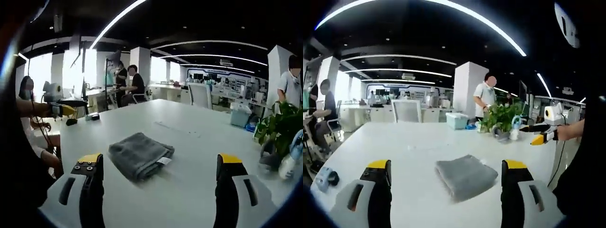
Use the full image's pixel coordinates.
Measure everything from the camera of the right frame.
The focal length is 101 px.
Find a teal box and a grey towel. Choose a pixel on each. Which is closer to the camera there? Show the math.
Teal box: pixel (457, 120), depth ≈ 95.8 cm
Grey towel: pixel (465, 176), depth ≈ 28.8 cm
Compare the depths: 28.8 < 95.8
Closer to the camera: grey towel
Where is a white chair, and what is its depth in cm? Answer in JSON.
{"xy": [407, 110], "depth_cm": 120.7}
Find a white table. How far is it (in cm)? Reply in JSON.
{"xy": [397, 152], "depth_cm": 43.5}
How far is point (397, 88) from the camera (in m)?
5.196
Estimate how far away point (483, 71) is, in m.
3.571
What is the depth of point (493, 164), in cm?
39.5
